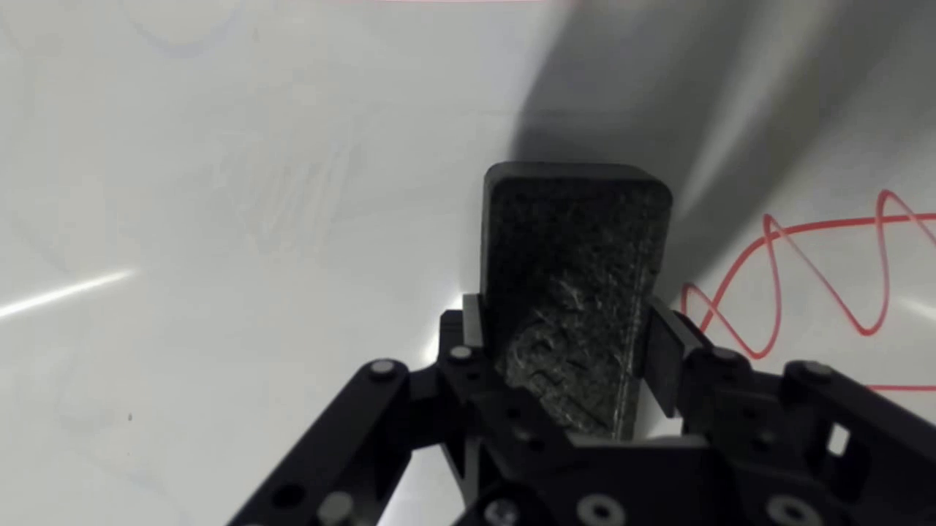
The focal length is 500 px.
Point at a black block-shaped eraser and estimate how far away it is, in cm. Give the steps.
Pixel: (578, 241)
Opposite edges: (480, 278), (644, 307)
Apparent span = sqrt((644 - 480)^2 + (307 - 278)^2) = 167 px
True span: about 4.9 cm
Distance = focal length * true span / apparent span = 500 * 4.9 / 167 = 14.7 cm
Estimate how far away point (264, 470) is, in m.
0.220
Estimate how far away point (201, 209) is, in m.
0.195
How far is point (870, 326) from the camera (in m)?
0.166
